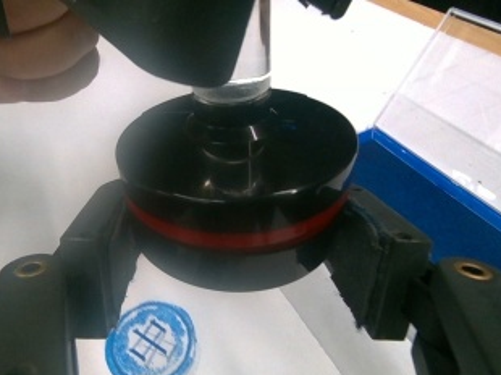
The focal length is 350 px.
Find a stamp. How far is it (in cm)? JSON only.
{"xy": [151, 341], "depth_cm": 17.2}
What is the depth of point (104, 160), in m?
0.264
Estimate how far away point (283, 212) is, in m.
0.072
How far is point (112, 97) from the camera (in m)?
0.322
